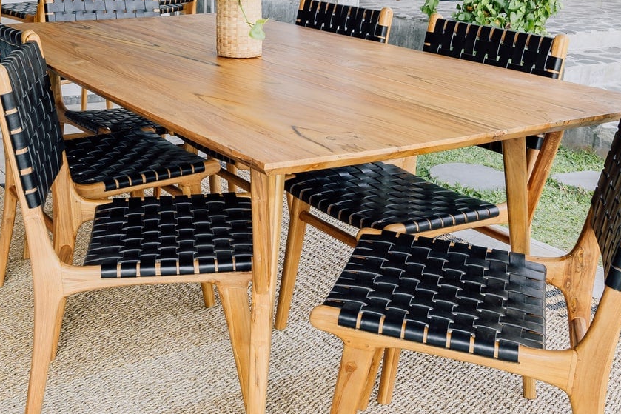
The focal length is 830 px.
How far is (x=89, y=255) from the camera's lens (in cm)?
168

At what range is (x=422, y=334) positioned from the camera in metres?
1.43

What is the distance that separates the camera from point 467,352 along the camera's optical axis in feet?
4.63

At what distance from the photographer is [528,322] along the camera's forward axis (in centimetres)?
150

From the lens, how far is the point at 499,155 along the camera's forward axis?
13.6 feet

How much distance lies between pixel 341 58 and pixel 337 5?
0.61 meters

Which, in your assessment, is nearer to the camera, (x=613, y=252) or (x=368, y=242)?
(x=613, y=252)

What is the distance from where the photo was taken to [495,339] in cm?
142

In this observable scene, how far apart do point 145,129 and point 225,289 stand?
990mm

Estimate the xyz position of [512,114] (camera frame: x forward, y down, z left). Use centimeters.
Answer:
(174, -19, -41)

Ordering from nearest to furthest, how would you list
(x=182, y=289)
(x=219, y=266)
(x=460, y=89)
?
1. (x=219, y=266)
2. (x=460, y=89)
3. (x=182, y=289)

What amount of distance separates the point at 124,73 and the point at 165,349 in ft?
2.40

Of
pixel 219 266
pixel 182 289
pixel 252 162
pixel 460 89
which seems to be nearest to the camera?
pixel 252 162

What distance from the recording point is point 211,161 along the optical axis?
227 cm

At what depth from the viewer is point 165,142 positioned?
239cm

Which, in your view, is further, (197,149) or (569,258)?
(197,149)

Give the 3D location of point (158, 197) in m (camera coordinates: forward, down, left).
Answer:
(1.99, -0.02, 0.37)

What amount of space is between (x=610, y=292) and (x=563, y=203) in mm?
2256

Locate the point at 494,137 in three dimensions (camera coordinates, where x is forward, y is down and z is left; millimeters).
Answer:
(1600, -134, -339)

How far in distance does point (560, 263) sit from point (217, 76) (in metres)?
0.88

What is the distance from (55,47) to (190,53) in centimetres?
39

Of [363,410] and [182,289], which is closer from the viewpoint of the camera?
[363,410]

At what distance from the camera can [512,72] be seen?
2.17 meters
